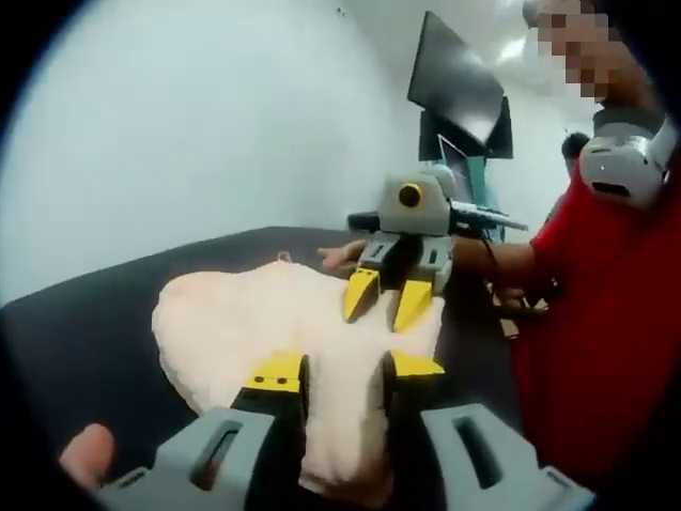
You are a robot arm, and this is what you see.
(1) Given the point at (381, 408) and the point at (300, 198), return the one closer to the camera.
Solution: The nearer one is the point at (381, 408).
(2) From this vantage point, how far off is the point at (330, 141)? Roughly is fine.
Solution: I'd say 43 inches.
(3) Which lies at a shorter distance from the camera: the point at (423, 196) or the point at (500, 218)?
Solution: The point at (423, 196), by the look of it.
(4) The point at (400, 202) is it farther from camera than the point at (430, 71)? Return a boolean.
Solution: false
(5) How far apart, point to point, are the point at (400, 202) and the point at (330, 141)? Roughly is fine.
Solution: Estimated: 40 inches.
